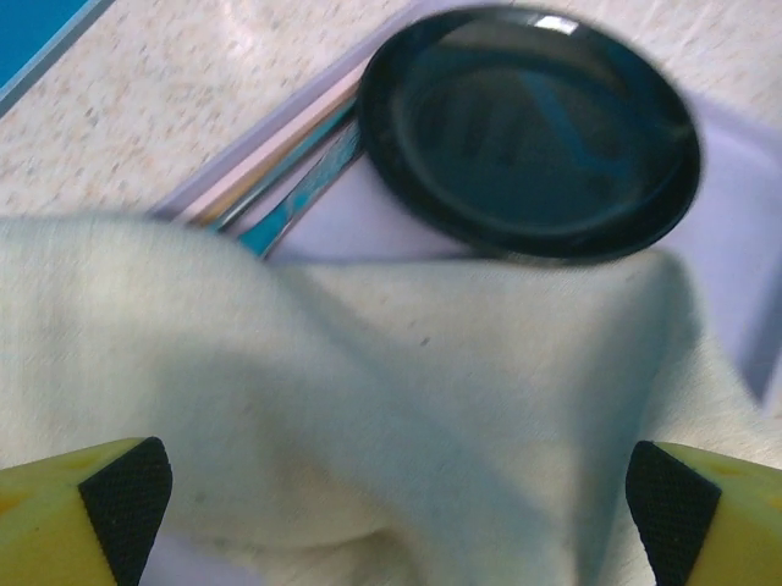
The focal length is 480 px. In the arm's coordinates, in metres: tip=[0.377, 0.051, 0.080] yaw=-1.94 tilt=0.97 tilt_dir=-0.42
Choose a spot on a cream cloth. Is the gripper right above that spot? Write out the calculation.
Cream cloth: at (368, 391)
Where the gripper would land: (390, 481)
Error right in the image ≈ -0.006 m
Error up in the image ≈ 0.022 m
Image right, in the arm's axes = (cos(yaw), sin(yaw)) = (cos(-1.94), sin(-1.94)) = (-0.361, -0.933)
Image up, in the arm's axes = (-sin(yaw), cos(yaw)) = (0.933, -0.361)
Move = error right * image right + error up * image up = -0.006 * (-0.361, -0.933) + 0.022 * (0.933, -0.361) = (0.023, -0.002) m
Goal = tip + move = (0.377, 0.051) + (0.023, -0.002) = (0.400, 0.049) m
Distance to move = sqrt(0.023^2 + (-0.002)^2) = 0.023 m
Lined up (within 0.02 m)? 0.023 >= 0.02, so no
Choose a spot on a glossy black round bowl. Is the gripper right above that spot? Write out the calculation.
Glossy black round bowl: at (532, 128)
Where the gripper would land: (390, 481)
Error right in the image ≈ 0.065 m
Error up in the image ≈ 0.156 m
Image right, in the arm's axes = (cos(yaw), sin(yaw)) = (cos(-1.94), sin(-1.94)) = (-0.361, -0.933)
Image up, in the arm's axes = (-sin(yaw), cos(yaw)) = (0.933, -0.361)
Move = error right * image right + error up * image up = 0.065 * (-0.361, -0.933) + 0.156 * (0.933, -0.361) = (0.122, -0.117) m
Goal = tip + move = (0.377, 0.051) + (0.122, -0.117) = (0.499, -0.066) m
Distance to move = sqrt(0.122^2 + (-0.117)^2) = 0.169 m
Lined up (within 0.02 m)? 0.169 >= 0.02, so no
